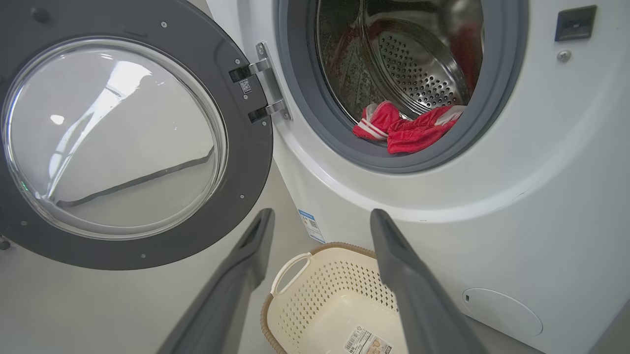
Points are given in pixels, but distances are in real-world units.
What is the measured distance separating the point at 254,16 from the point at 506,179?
41.9 centimetres

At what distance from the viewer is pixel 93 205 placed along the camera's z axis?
0.35 metres

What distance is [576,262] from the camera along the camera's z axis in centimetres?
23.3

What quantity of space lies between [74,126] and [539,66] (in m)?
0.52

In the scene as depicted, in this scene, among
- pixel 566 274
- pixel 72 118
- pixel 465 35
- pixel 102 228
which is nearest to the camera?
pixel 566 274

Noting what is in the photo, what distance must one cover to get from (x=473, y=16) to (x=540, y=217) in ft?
1.32

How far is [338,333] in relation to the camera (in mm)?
464

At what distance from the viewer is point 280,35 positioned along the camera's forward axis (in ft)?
1.21

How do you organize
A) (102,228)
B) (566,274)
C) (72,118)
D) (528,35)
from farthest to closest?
1. (102,228)
2. (72,118)
3. (566,274)
4. (528,35)

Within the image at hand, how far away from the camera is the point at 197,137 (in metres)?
0.39

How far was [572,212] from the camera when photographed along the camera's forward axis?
0.21 metres

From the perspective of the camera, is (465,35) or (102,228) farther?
(465,35)

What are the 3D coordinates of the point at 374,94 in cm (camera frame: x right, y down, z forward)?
(14.9, -19.9, 59.3)

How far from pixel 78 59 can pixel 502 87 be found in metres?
0.49

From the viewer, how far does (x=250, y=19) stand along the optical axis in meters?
0.39

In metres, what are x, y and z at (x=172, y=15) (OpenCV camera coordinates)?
(-0.201, -0.228, 0.335)

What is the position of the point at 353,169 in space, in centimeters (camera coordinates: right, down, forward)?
(7.1, -1.1, 43.0)

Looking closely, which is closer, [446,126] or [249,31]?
[446,126]

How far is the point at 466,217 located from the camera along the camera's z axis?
29.9 centimetres

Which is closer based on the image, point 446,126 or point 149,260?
point 446,126

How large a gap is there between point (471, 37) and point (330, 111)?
31.8 centimetres

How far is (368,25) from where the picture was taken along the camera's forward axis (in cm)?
55.6

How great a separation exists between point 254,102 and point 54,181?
0.31m
